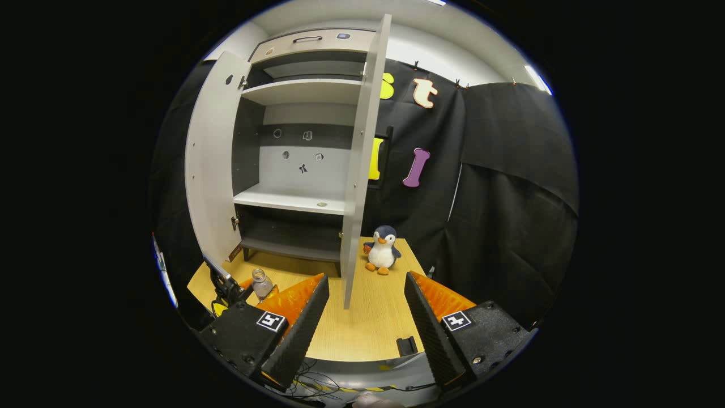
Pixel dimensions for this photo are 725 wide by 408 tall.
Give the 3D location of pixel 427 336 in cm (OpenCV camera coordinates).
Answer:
(4.0, 8.3, 7.3)

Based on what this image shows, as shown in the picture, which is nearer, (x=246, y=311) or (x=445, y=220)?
(x=246, y=311)

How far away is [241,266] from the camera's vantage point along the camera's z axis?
0.60 m

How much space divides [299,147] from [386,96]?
2.178 ft

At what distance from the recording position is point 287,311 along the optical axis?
8.3cm

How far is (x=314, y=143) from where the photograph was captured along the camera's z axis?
2.106 ft

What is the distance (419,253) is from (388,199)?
632 millimetres

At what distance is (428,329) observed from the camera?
7.5 cm

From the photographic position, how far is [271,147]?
2.039 feet

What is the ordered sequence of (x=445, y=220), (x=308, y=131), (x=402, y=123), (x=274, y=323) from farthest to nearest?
(x=445, y=220) → (x=402, y=123) → (x=308, y=131) → (x=274, y=323)

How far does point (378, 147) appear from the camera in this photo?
0.92m

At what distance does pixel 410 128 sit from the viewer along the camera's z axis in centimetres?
89.7

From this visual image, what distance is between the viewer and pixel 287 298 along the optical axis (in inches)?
3.89

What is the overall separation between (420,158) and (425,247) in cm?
80.4

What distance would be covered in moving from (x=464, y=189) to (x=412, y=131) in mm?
576

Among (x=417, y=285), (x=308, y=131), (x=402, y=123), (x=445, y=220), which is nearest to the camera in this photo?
(x=417, y=285)

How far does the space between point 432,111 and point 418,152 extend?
37.3 centimetres

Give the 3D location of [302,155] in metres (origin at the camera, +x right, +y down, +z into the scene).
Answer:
(-0.262, -0.304, 0.662)

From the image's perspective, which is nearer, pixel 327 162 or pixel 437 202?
pixel 327 162

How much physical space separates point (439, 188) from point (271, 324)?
1240 millimetres

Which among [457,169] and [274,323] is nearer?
[274,323]

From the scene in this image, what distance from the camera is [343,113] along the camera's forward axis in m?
0.58

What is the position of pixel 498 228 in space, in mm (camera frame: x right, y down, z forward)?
(792, 69, 752)
